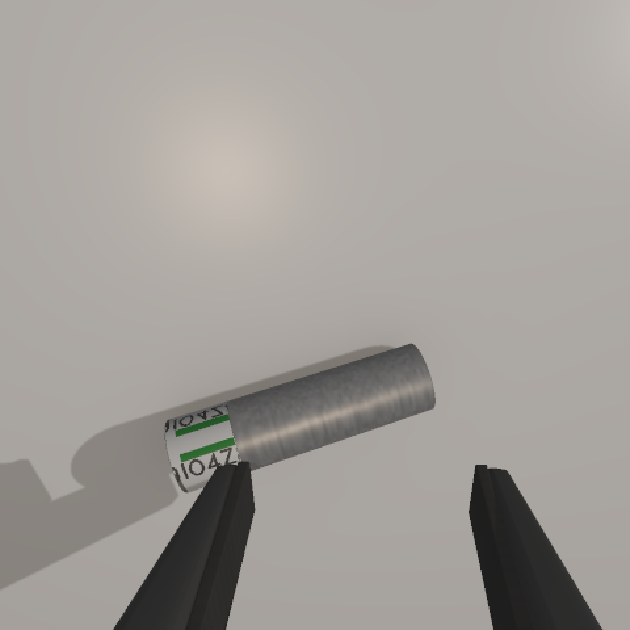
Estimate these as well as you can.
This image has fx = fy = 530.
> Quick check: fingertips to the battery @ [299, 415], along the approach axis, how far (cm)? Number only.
2.1
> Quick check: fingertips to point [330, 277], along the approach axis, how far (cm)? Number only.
4.4
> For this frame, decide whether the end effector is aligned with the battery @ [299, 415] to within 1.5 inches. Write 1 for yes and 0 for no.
1
